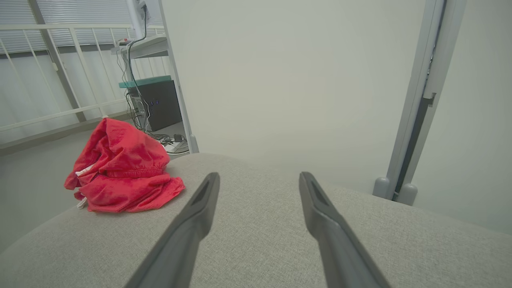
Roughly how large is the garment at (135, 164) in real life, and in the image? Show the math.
Physical size ≈ 16.4 cm
Edge pixels: (107, 211), (151, 138)
Size in the image = √((151 - 107)² + (211 - 138)²) = 85 px
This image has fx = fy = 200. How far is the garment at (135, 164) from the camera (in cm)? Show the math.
Depth = focal length · physical size / size in the image = 200 · 16.4 / 85 = 38.6 cm
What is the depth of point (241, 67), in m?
0.772
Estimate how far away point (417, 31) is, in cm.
44.0
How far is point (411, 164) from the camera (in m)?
0.563
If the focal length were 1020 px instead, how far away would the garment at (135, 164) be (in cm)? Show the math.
Depth = focal length · physical size / size in the image = 1020 · 16.4 / 85 = 196.8 cm
